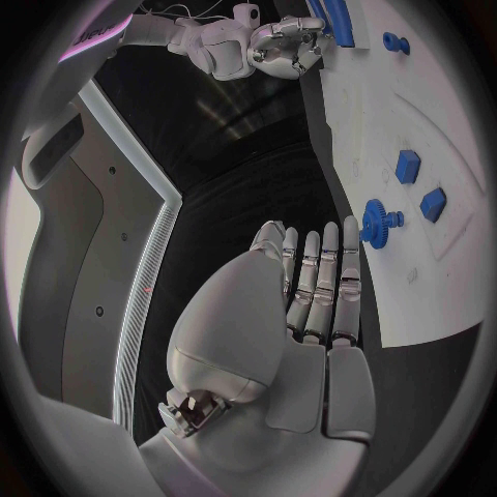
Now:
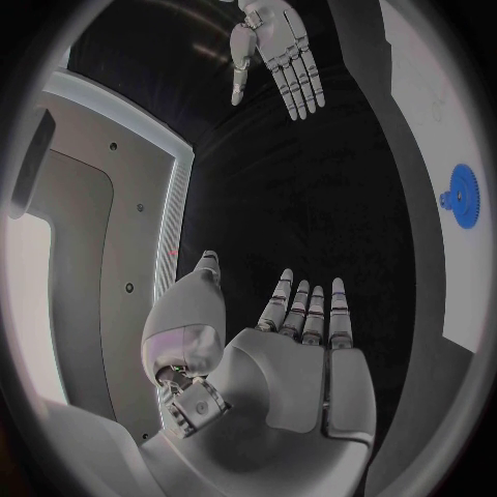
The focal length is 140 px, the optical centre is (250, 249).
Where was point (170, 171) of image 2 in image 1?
[158, 212]
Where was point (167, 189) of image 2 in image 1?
[152, 229]
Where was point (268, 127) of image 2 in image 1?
[248, 191]
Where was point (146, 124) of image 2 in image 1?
[144, 162]
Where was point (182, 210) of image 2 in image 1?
[163, 252]
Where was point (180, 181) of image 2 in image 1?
[165, 224]
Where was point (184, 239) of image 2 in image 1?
[161, 280]
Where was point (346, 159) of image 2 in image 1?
[309, 221]
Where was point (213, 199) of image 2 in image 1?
[193, 247]
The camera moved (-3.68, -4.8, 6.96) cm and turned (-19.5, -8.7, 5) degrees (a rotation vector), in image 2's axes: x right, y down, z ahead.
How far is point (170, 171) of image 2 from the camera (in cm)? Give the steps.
In image 1: (158, 212)
Lens distortion: too large to triangulate
Depth by eye: about 118.3 cm
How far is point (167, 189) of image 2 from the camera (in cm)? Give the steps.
In image 1: (152, 229)
Lens distortion: too large to triangulate
Depth by eye: about 119.0 cm
